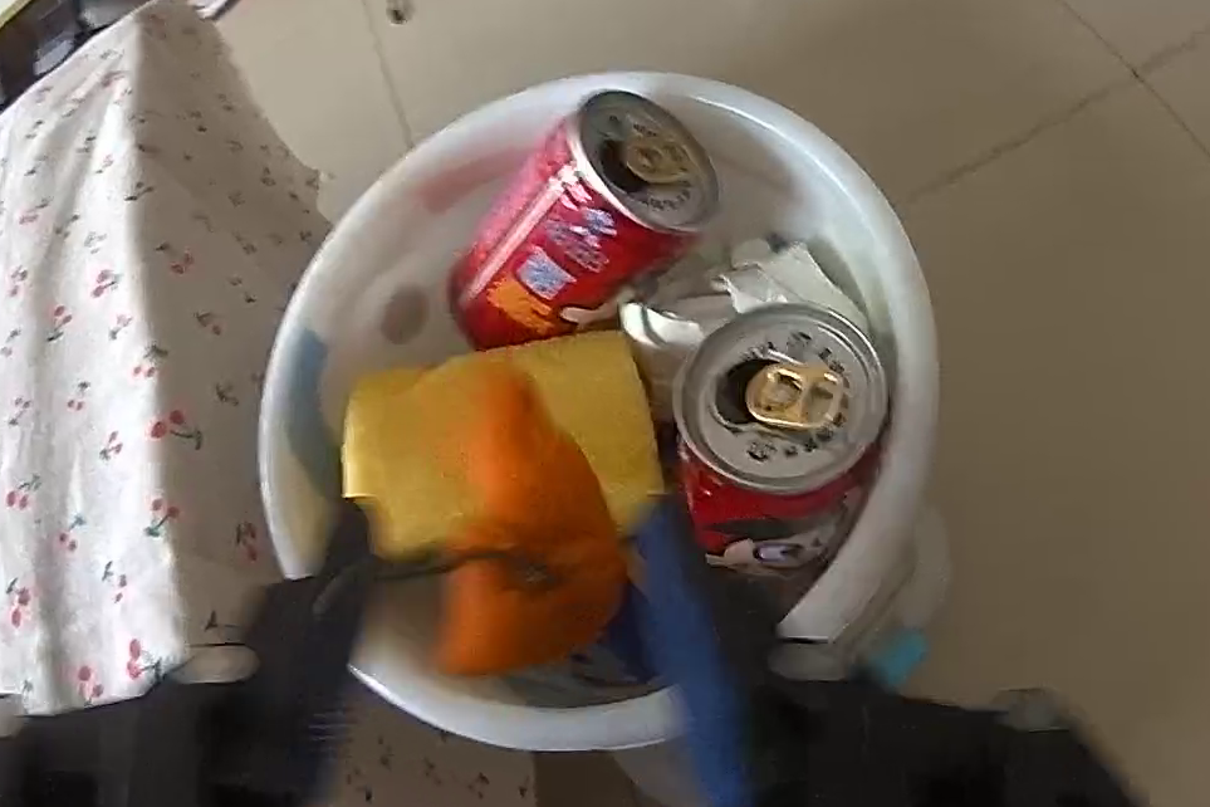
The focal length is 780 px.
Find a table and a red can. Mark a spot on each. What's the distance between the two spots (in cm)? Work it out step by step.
Table: pixel (5, 394), depth ≈ 26.5 cm
Red can: pixel (589, 224), depth ≈ 19.7 cm
Difference in the image plane ≈ 23.1 cm
Depth difference = 26.5 − 19.7 = 6.8 cm
Straight-line distance = √(difference in the image plane² + depth difference²) = √(23.1² + 6.8²) = 24.1 cm
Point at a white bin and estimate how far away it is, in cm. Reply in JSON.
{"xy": [878, 243], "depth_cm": 16.8}
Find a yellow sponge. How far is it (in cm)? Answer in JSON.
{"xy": [432, 431], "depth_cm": 21.6}
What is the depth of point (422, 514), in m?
0.199
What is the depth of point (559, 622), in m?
0.147
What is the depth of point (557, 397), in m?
0.208
